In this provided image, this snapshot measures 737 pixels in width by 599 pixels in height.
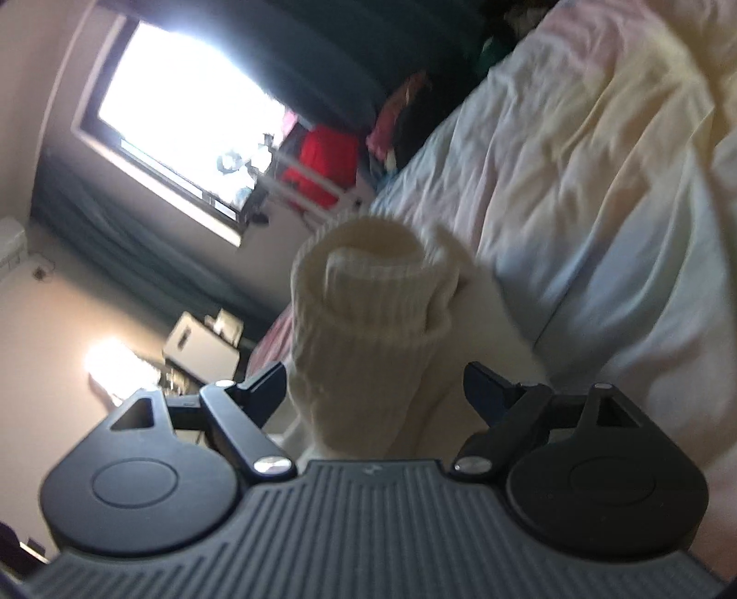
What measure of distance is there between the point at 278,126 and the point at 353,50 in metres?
0.554

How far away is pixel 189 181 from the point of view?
66.98 inches

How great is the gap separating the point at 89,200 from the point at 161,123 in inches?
26.04

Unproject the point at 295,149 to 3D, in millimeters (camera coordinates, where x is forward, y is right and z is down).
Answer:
(1234, -310, -536)

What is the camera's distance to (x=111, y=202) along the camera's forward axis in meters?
1.584

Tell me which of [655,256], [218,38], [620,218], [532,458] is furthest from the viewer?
[218,38]

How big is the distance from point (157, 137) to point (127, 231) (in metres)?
0.589

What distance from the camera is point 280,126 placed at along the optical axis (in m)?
1.544

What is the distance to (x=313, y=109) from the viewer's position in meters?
1.349

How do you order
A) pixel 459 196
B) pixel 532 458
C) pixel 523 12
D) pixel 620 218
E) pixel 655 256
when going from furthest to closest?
1. pixel 523 12
2. pixel 459 196
3. pixel 620 218
4. pixel 655 256
5. pixel 532 458

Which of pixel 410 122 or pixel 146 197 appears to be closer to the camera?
pixel 410 122

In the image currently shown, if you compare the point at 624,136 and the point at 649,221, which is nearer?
the point at 649,221

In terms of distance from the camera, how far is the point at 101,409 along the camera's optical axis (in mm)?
1243

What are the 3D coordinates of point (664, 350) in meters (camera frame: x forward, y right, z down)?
(0.114, 0.134, 0.029)

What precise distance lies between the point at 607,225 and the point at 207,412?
24.7cm

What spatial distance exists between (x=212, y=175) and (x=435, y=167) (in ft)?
5.355

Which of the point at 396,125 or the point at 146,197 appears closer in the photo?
the point at 396,125

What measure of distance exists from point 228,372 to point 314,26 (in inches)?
63.46

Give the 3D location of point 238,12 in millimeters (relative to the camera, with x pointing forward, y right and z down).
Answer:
(1071, -608, -1228)

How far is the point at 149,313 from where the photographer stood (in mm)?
1889

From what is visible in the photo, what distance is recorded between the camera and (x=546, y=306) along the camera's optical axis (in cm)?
20.8

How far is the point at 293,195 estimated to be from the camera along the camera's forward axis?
1104mm

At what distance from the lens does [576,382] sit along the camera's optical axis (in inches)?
6.34
